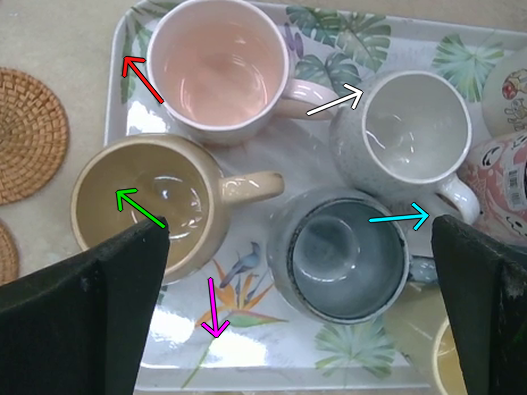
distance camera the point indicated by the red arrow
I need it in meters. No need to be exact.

0.36 meters.

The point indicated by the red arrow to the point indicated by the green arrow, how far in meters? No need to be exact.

0.12 meters.

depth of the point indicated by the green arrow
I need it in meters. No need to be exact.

0.32 meters.

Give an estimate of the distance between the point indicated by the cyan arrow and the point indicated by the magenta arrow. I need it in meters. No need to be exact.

0.20 meters.

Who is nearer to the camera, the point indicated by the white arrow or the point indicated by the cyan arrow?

The point indicated by the white arrow.

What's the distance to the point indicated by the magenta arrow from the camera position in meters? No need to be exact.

0.36 meters.

